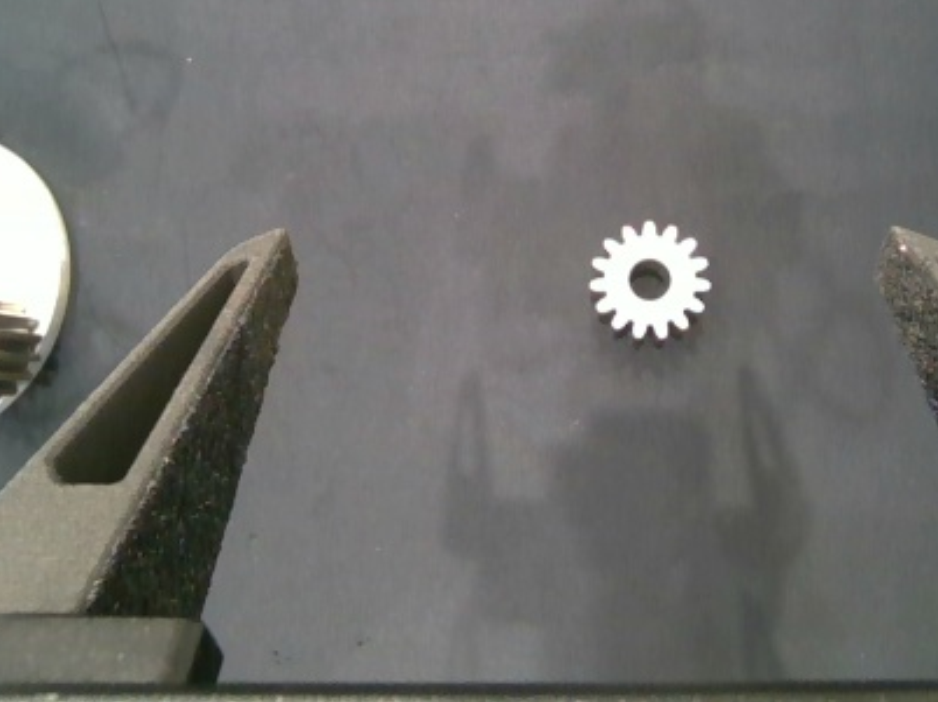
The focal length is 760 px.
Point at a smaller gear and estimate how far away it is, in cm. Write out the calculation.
Pixel: (649, 255)
Endpoints: (638, 339), (660, 231)
Size in pixels = sqrt((660 - 638)^2 + (339 - 231)^2) = 110 px
True size: about 3.9 cm
Distance from the camera = focal length * true size / size in pixels = 760 * 3.9 / 110 = 26.9 cm
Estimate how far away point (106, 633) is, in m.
0.063
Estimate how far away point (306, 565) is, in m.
0.289
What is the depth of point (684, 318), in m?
0.266
